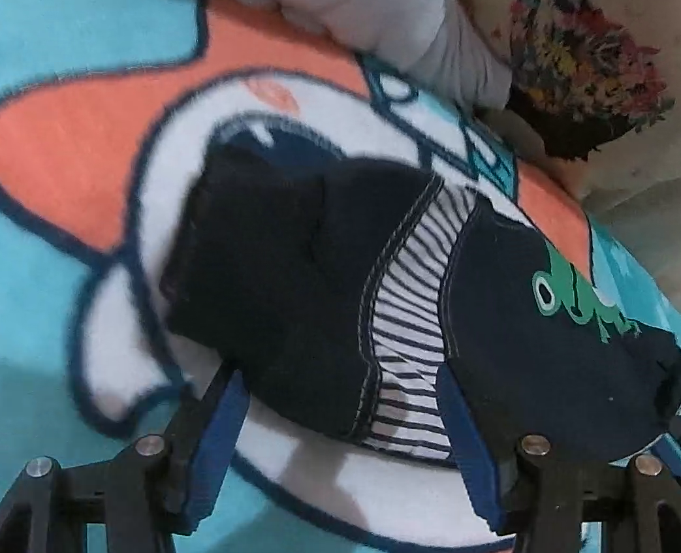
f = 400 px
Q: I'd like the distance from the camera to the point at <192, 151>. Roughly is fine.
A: Roughly 17 centimeters.
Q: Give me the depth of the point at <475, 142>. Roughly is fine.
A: The point at <475, 142> sits about 31 centimeters away.
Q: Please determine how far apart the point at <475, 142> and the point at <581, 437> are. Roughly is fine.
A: I get 24 centimeters.
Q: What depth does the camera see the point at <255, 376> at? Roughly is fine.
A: It's about 12 centimeters away.
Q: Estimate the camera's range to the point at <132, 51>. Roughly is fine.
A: It's roughly 17 centimeters from the lens.
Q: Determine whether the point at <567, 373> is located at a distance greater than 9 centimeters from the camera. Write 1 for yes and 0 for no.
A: 1
